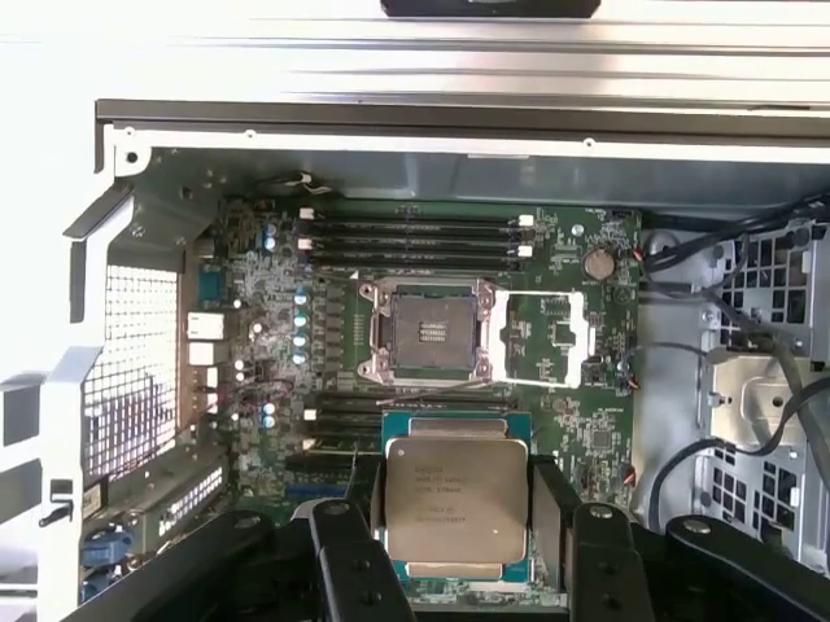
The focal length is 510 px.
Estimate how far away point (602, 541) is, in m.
0.099
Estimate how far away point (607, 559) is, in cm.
9.2
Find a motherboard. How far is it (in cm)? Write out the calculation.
Pixel: (433, 311)
Edge pixels: (228, 358), (620, 358)
Span in pixels = 620 − 228 = 392 px
Physical span ≈ 27.5 cm
Distance from the camera = focal length × physical span / span in pixels = 510 × 27.5 / 392 = 35.8 cm
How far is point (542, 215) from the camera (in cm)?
35.6
